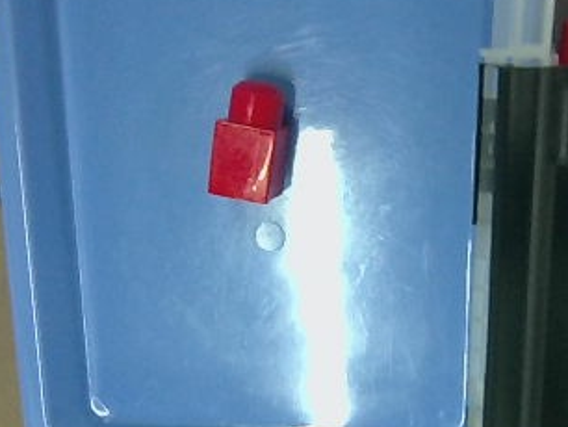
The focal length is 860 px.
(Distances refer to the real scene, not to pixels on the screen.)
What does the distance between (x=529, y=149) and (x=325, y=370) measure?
239 mm

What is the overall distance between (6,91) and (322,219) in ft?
0.54

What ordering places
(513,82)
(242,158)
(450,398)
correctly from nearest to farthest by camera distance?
(513,82) < (242,158) < (450,398)

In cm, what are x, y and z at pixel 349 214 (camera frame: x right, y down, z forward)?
(3.4, 0.0, 44.4)

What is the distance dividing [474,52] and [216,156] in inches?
5.29

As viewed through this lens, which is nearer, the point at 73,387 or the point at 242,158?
the point at 242,158

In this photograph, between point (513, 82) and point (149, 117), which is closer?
point (513, 82)

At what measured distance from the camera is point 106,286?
1.565ft

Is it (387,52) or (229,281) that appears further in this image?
(229,281)

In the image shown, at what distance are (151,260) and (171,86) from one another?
0.09 meters

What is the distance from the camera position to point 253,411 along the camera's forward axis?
1.552 ft

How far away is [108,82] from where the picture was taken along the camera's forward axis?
457mm

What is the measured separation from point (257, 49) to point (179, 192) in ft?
0.28

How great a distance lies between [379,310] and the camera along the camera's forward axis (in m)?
0.45

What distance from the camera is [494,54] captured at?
260 millimetres

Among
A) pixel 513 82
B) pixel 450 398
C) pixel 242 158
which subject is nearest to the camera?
pixel 513 82

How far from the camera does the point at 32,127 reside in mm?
448

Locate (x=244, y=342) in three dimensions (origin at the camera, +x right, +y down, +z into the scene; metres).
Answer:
(-0.021, 0.070, 0.468)

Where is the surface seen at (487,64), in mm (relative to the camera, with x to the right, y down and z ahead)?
(62, -46, 261)

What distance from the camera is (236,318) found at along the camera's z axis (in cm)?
46.6

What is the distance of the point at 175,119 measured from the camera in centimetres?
45.4

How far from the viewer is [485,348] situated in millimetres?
270

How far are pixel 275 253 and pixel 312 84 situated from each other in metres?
0.09
